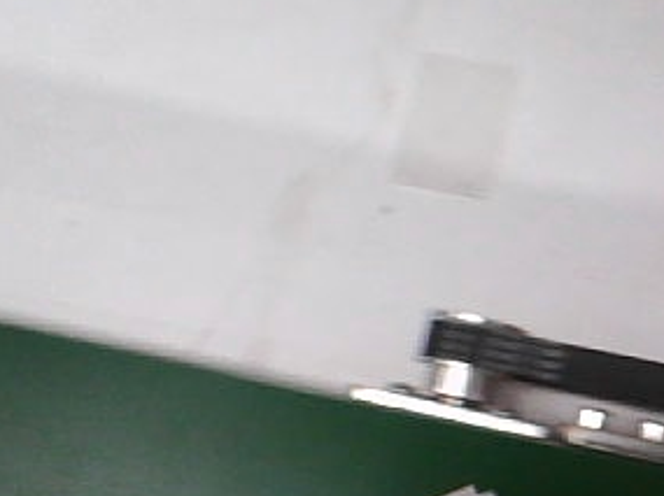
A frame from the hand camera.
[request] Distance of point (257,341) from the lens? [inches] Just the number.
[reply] 13.1
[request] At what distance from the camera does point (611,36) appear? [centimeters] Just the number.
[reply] 34.0
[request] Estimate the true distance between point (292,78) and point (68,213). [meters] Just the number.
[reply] 0.077
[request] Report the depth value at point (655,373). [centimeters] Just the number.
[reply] 26.0
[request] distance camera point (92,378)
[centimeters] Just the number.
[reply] 26.4
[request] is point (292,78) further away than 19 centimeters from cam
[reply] yes
